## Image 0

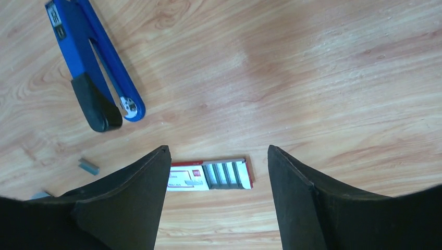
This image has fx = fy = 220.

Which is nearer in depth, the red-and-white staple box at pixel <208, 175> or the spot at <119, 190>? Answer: The spot at <119, 190>, I think.
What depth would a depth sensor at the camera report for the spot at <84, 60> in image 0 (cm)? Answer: Estimated at 22.7 cm.
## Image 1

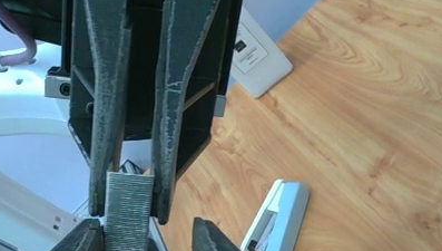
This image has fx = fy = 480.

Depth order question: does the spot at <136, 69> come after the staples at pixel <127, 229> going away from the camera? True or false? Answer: True
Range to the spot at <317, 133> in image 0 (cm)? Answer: Somewhere near 22.8 cm.
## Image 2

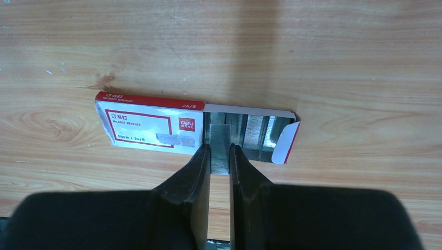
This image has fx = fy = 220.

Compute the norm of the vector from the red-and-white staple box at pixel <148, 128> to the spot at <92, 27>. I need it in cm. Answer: Roughly 6.4 cm.
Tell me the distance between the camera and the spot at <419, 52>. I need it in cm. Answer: Somewhere near 10.7 cm.
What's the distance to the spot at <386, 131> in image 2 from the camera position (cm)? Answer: I'd say 13.8 cm.
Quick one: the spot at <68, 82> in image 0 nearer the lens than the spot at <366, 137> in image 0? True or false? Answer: False
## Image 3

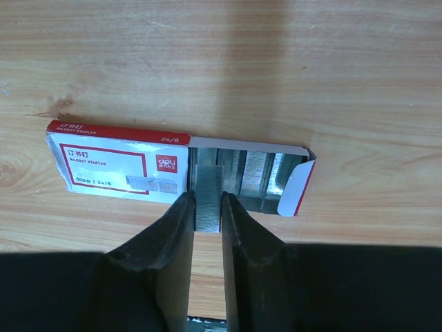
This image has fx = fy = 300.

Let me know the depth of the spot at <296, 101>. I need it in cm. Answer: About 12.7 cm.
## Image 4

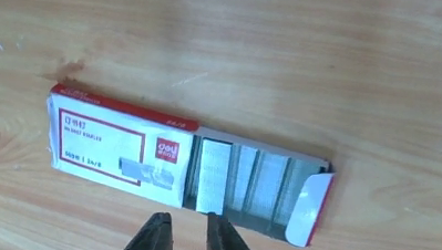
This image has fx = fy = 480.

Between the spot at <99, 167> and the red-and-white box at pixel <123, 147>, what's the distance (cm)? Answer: It's about 1.8 cm.
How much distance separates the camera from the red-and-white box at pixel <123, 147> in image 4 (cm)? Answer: It's roughly 20.3 cm from the lens.
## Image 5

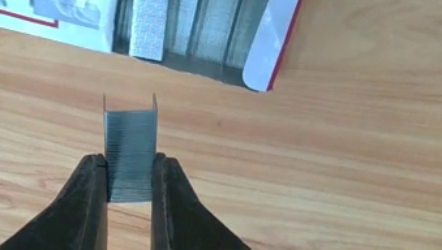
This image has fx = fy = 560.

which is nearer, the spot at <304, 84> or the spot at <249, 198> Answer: The spot at <304, 84> is closest.
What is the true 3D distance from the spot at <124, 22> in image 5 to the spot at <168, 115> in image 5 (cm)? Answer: Straight line: 4.5 cm.
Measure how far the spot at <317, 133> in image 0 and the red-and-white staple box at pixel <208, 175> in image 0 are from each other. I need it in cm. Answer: Roughly 13.8 cm.
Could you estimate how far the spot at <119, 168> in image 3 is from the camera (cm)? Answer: 14.3 cm, roughly.
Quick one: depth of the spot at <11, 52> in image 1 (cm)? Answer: That's 32.8 cm.
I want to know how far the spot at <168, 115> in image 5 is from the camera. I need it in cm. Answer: The camera is 21.9 cm from the spot at <168, 115> in image 5.
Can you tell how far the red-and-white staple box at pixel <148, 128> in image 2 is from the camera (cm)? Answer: About 14.4 cm from the camera.
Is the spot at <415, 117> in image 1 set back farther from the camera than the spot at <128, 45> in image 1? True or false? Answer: True
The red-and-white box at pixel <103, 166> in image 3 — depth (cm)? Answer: About 14.3 cm.
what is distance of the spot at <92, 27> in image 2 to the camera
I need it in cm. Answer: The depth is 11.9 cm.
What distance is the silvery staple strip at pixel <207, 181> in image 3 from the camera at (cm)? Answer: 13.9 cm from the camera.
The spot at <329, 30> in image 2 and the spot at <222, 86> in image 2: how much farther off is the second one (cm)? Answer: About 2.6 cm.
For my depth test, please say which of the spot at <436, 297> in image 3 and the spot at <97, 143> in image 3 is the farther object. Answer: The spot at <97, 143> in image 3 is more distant.
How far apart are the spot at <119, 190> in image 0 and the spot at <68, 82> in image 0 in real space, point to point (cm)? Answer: About 29.7 cm.
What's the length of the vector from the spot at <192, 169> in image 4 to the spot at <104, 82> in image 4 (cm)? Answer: Straight line: 5.4 cm.
